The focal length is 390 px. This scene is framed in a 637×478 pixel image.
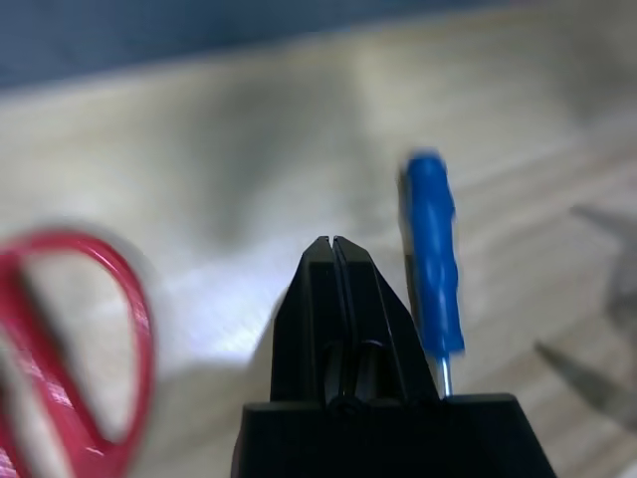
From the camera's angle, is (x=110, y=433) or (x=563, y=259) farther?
(x=563, y=259)

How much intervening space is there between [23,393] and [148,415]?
42 millimetres

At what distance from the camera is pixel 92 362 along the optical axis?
0.464 feet

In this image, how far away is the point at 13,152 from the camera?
0.15 m

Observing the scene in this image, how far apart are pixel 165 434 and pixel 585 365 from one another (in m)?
0.18

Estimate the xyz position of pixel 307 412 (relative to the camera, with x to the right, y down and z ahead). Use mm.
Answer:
(-2, 30, 67)

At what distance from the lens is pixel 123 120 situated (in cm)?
17.1

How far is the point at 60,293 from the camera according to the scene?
5.73 inches

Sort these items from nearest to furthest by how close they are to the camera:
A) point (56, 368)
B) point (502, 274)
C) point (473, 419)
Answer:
1. point (473, 419)
2. point (56, 368)
3. point (502, 274)

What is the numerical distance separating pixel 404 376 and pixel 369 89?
17.3 cm

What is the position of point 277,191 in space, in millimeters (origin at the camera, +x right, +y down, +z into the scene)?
(-19, -22, 179)

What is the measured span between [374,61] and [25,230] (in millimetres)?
187

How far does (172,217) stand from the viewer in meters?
0.16

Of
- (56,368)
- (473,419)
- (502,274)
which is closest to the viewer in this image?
(473,419)

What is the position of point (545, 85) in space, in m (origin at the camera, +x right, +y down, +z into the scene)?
(0.143, -0.097, 0.242)

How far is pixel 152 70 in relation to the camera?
18.1 cm

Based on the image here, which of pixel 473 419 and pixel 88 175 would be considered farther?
pixel 88 175

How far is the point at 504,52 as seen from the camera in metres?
0.24

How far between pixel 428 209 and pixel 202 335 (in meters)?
0.11

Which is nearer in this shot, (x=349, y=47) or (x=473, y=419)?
(x=473, y=419)

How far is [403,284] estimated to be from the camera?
0.18 m

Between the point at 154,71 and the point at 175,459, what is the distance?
0.542ft

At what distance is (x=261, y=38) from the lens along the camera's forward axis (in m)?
0.20
